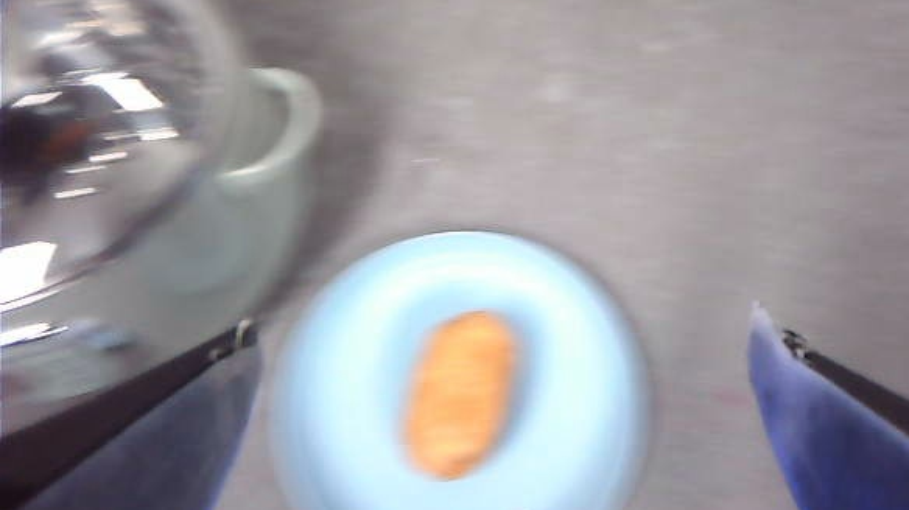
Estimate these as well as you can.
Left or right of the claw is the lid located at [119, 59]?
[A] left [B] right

A

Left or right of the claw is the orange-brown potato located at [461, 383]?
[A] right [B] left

B

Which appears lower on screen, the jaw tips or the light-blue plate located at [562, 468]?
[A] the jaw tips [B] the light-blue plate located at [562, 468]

B

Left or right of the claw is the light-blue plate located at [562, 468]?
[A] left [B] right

B

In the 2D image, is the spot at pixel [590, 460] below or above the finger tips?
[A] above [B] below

B

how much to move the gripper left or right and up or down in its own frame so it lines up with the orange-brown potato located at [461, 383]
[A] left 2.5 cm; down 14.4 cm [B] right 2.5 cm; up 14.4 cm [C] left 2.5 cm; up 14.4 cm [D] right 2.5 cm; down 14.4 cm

A

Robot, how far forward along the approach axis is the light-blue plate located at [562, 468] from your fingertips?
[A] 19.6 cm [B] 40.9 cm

A

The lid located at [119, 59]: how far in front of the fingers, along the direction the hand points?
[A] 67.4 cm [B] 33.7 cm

B

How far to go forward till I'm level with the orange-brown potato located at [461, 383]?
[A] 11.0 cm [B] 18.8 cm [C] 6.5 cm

B

